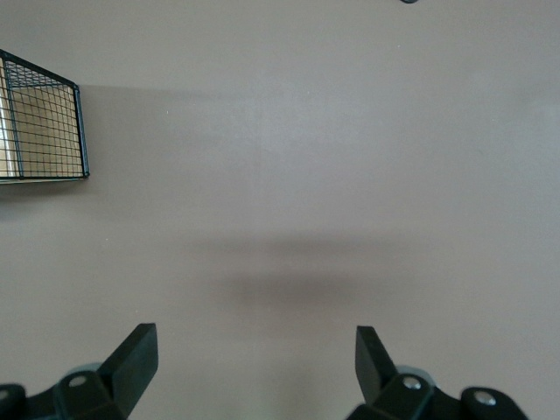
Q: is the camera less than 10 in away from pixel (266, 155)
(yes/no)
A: no
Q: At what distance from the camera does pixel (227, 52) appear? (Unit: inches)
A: 22 in
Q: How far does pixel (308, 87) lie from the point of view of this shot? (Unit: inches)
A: 22 in
